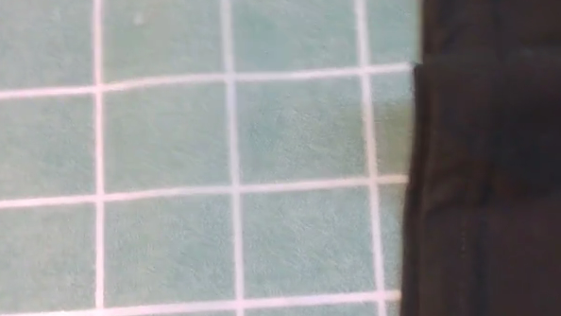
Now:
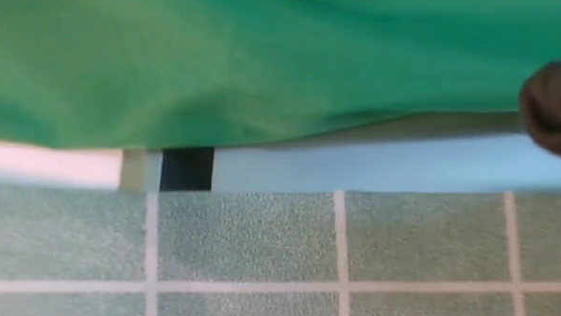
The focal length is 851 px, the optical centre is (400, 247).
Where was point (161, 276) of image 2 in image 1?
out of view
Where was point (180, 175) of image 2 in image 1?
out of view
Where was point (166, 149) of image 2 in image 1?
out of view
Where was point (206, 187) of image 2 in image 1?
out of view
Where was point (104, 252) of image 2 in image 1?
out of view
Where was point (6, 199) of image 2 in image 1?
out of view
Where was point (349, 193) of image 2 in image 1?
out of view
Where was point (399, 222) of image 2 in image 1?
out of view
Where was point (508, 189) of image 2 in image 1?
out of view
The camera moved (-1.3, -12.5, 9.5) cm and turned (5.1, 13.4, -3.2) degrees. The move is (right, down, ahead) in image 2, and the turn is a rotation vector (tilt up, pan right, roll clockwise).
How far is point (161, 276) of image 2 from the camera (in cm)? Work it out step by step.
In image 1: out of view, so can't triangulate
Depth by eye: about 20.1 cm
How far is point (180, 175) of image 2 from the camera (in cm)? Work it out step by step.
In image 1: out of view, so can't triangulate
Depth by eye: about 20.7 cm
